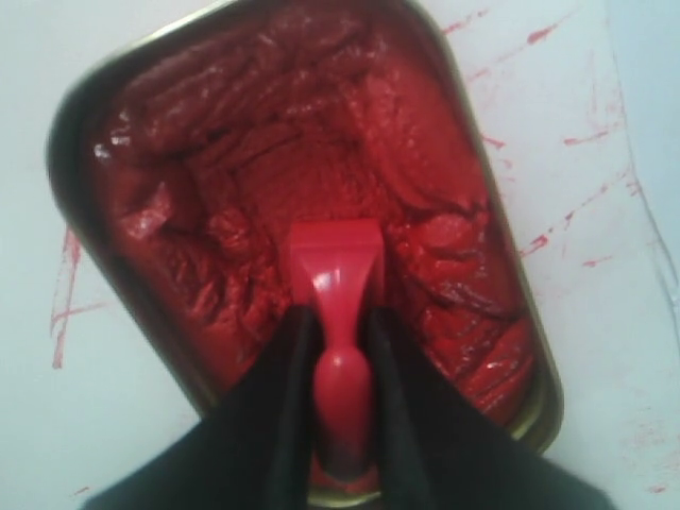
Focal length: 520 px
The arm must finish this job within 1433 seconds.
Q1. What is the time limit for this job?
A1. The time limit is 1433 seconds.

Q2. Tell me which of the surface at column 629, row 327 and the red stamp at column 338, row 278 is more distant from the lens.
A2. The surface at column 629, row 327

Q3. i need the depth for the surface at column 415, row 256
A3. 5.0 inches

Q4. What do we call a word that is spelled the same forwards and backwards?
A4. It is called a palindrome.

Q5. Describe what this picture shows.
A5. A red, stamp-like tool is held between dark gripper fingers over a gold-rimmed tin of wrinkled red material, on a white surface with red smears.

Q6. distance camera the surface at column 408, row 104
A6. 4.6 inches

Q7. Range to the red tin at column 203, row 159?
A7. 4.7 inches

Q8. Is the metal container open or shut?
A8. It is open.

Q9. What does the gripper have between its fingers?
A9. It has a red object that looks like a stamp with a rounded handle.

